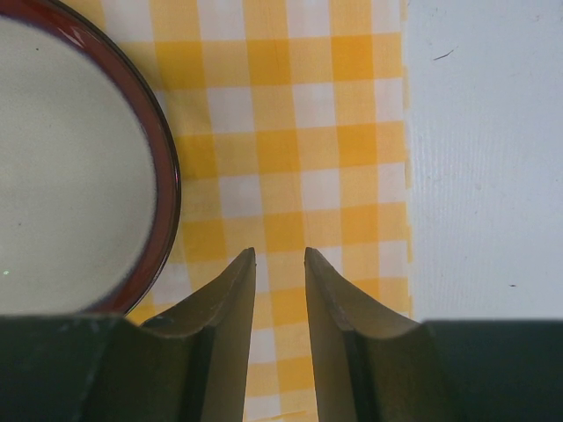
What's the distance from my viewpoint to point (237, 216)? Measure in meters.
0.214 meters
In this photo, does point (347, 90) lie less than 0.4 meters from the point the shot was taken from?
yes
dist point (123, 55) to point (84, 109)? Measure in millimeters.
38 millimeters
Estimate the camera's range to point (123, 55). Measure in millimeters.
172 millimeters
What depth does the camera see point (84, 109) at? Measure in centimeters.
18.6 centimeters
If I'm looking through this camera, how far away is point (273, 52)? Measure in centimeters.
19.8 centimeters
